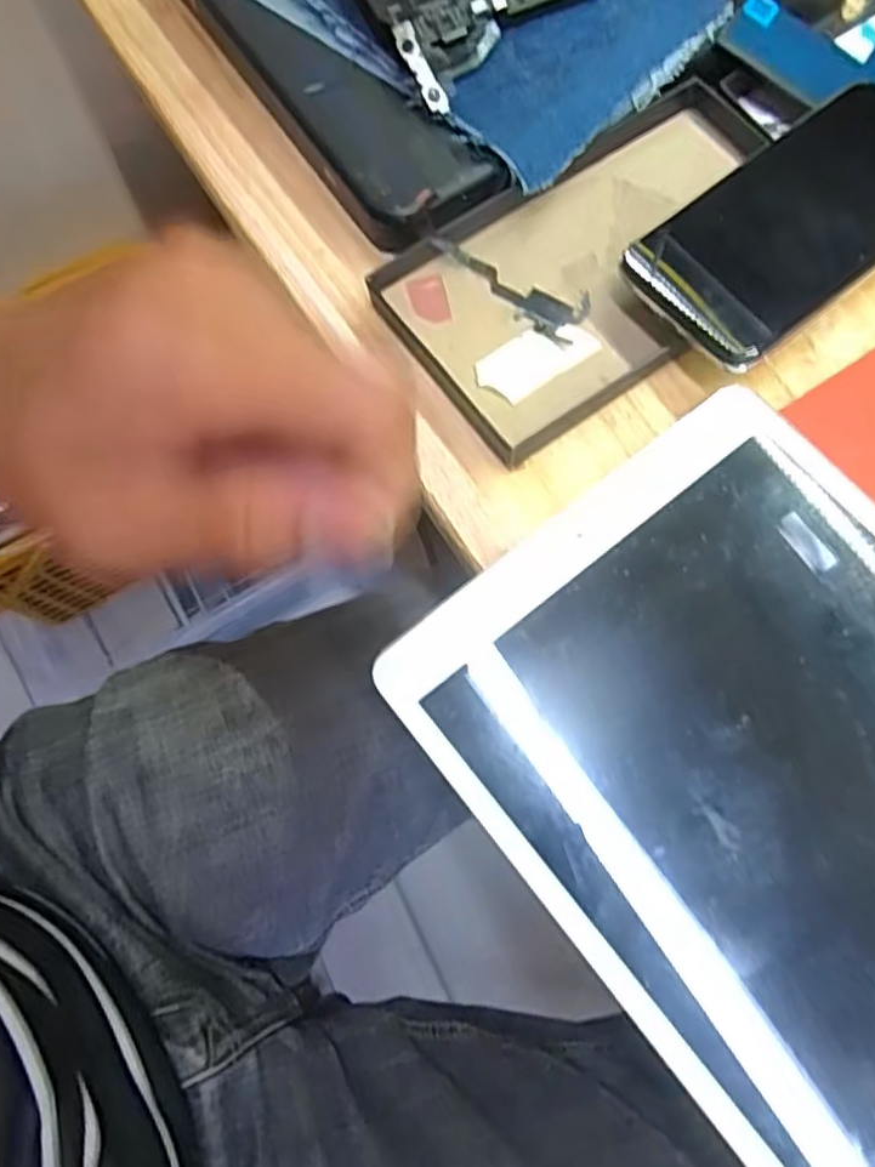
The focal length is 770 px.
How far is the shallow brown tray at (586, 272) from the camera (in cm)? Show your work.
Edges: (424, 373), (765, 138)
Real size ≈ 16.5 cm
Apparent size = √((765 - 424)² + (373 - 138)²) = 414 px
Depth = focal length · real size / apparent size = 770 · 16.5 / 414 = 30.7 cm
